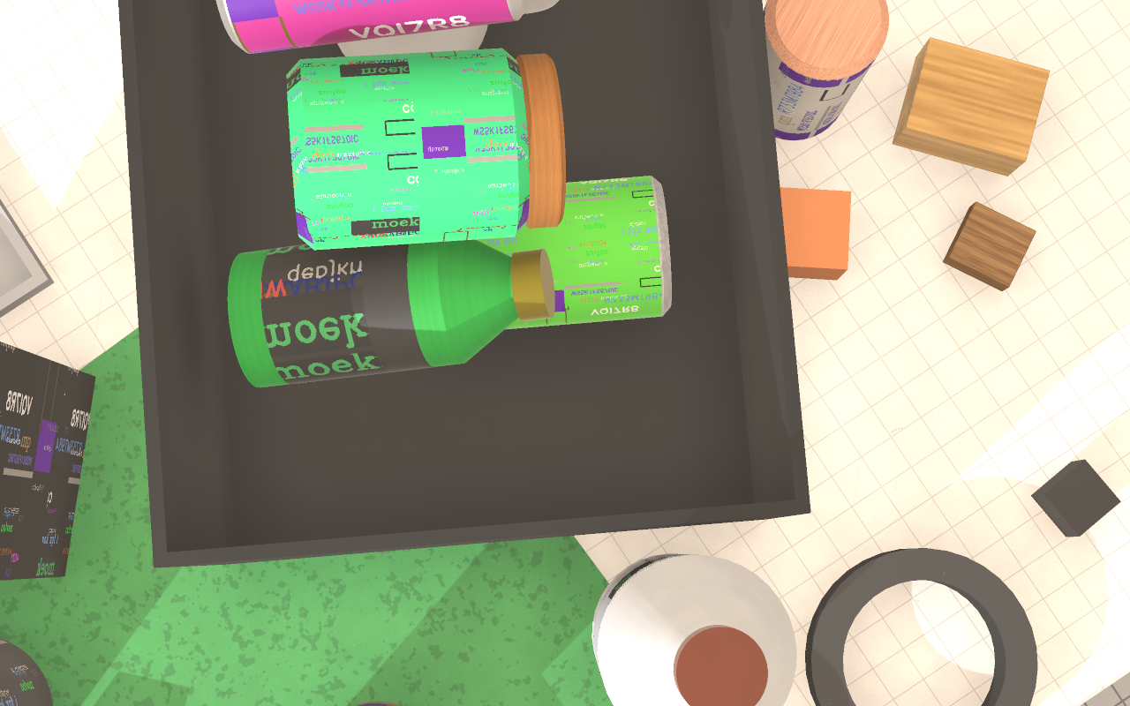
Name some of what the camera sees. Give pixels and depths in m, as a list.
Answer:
- cube [816,232]: 0.929 m

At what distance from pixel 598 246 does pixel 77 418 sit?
10.23 inches

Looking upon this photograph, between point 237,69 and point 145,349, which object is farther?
point 237,69

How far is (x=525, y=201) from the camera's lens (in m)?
0.809

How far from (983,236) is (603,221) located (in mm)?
190

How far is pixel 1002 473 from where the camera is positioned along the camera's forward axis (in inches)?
37.59

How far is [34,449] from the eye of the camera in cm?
86.5

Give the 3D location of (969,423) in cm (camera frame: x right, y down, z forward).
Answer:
(19.6, 3.4, 95.7)

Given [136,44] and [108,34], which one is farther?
[108,34]

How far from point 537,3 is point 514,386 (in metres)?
0.182

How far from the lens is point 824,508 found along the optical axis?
3.127ft

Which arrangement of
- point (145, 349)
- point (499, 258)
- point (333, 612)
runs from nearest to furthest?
point (145, 349) → point (499, 258) → point (333, 612)

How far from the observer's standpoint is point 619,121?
3.173 ft

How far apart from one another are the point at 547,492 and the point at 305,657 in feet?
0.458

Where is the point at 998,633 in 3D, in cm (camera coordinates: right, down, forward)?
(20.3, 13.1, 92.8)

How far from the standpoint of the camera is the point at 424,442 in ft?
3.122

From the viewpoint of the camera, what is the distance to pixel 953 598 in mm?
949

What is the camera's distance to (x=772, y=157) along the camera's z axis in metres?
0.796
